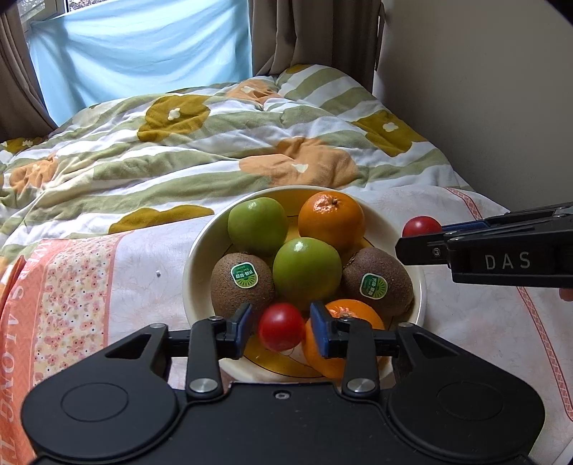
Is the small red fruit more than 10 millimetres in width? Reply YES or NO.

YES

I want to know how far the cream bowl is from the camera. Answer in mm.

216

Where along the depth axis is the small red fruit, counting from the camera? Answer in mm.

151

